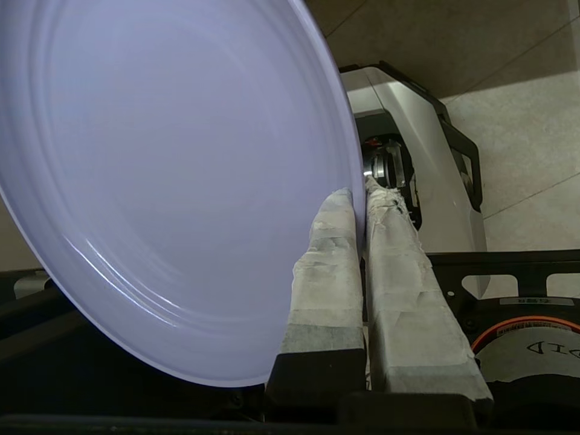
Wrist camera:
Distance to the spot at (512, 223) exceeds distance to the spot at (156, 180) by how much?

85.0 centimeters

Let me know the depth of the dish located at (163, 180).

18.9 centimeters

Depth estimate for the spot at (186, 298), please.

20.3 centimeters

